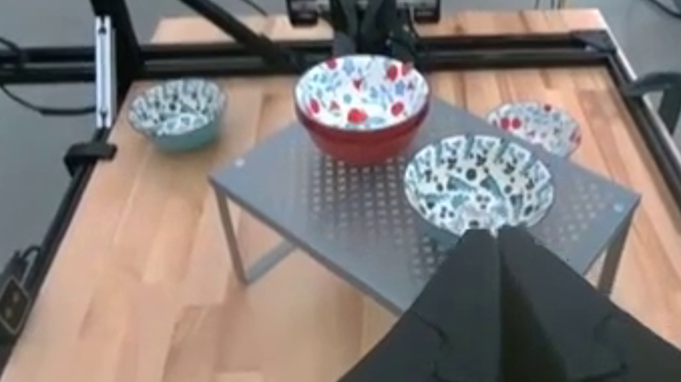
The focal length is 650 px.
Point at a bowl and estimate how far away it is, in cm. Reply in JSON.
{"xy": [177, 109], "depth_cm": 87.4}
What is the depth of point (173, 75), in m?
0.962
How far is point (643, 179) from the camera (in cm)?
82.8
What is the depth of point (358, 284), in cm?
51.1
